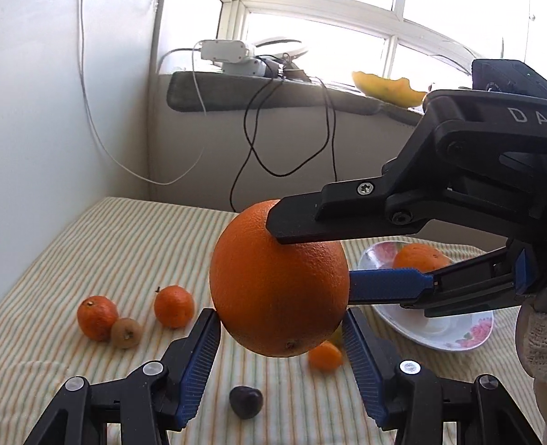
### depth of the brown fruit at pixel [126, 333]
1: 12.2 centimeters
2: 18.9 centimeters
3: 29.4 centimeters
2

### depth of the flowered white plate at pixel [433, 330]
1: 24.4 centimeters
2: 37.9 centimeters
1

### depth of the dark fruit at pixel [245, 402]
1: 7.4 centimeters
2: 33.7 centimeters
3: 15.8 centimeters
4: 3.5 centimeters
3

### depth of the kumquat at pixel [325, 356]
1: 11.3 centimeters
2: 36.2 centimeters
3: 20.2 centimeters
3

### depth of the striped tablecloth at pixel [60, 267]
1: 39.7 centimeters
2: 95.7 centimeters
3: 25.6 centimeters
4: 61.7 centimeters
3

### depth of point [174, 131]
1: 75.5 centimeters
2: 26.9 centimeters
3: 53.5 centimeters
4: 37.9 centimeters
3

### Depth of point [87, 76] minus depth of the large orange at pixel [281, 278]?
1: 10.9 centimeters
2: 19.8 centimeters
2

